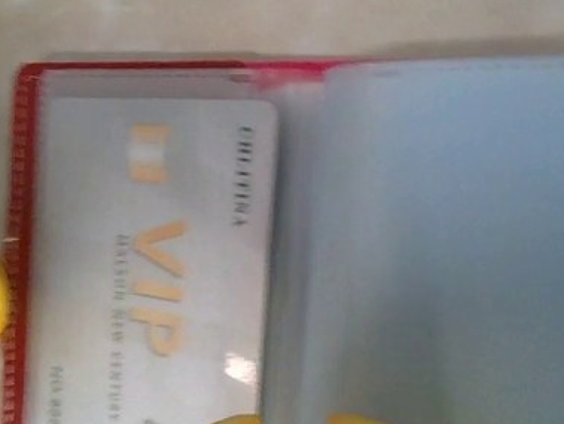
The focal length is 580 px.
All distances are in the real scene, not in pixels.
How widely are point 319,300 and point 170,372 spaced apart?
1.28 inches

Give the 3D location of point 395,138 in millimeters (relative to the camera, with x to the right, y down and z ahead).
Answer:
(20, -13, 100)

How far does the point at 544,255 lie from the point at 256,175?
49 millimetres

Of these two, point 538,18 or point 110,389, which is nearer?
point 538,18

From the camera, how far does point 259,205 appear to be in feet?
0.336

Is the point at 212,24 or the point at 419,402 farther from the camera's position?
the point at 212,24

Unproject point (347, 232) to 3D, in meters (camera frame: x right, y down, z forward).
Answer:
(0.011, 0.003, 0.100)

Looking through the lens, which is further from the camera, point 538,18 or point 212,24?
point 212,24

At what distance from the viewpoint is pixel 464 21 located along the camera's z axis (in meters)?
0.096

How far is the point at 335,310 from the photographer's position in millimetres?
100

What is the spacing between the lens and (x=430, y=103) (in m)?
0.098

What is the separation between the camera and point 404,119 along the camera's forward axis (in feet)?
0.326

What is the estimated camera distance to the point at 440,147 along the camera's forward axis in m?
0.096

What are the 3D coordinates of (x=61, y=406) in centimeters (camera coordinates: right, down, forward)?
(-4.7, 4.1, 12.3)

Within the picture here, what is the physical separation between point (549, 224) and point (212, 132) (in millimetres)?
60

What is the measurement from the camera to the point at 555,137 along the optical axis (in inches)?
3.51

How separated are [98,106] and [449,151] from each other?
2.84 inches

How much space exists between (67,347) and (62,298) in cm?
1.0

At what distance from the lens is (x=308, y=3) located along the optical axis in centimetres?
10.8

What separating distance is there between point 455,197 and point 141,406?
0.072m

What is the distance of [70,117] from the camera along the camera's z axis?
0.126m
